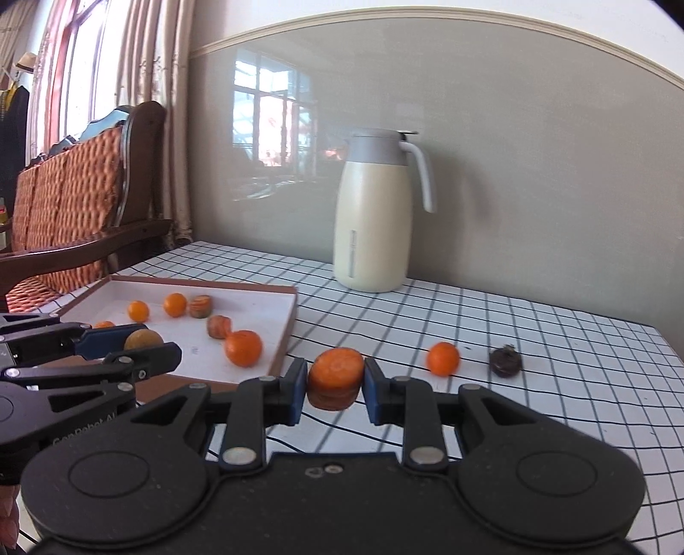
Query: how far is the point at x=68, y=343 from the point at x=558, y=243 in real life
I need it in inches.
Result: 27.9 inches
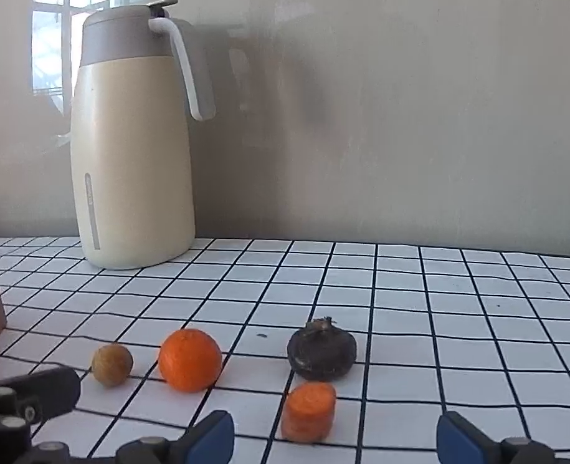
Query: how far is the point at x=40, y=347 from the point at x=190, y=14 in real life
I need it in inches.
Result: 16.5 inches
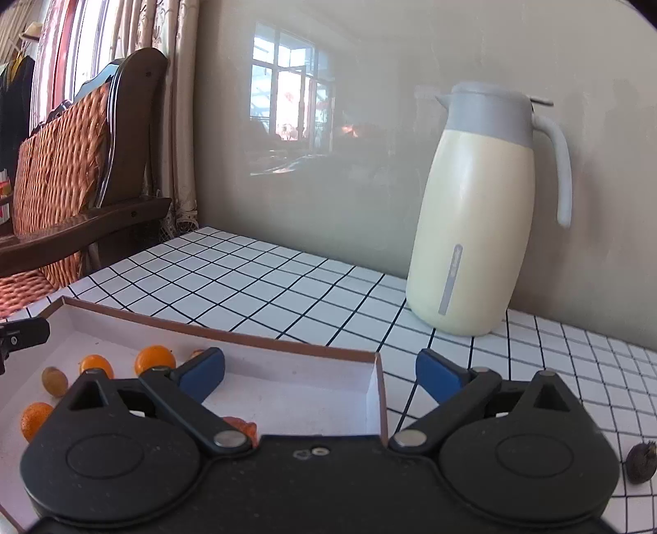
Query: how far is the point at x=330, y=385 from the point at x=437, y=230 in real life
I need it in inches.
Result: 7.5 inches
